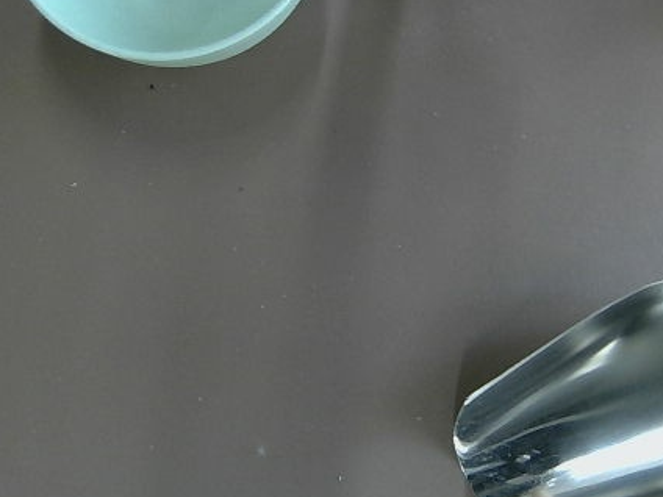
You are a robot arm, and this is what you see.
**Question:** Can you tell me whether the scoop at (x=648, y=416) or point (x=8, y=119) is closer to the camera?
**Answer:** scoop at (x=648, y=416)

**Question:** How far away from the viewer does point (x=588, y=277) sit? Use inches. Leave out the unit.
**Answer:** 12.7

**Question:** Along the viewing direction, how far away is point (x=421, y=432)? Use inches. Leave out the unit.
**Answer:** 12.8

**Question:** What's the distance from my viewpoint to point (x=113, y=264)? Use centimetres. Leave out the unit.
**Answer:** 34.2

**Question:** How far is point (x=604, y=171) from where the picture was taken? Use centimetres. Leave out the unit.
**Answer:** 32.6

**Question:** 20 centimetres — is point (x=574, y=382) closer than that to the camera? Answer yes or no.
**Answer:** no

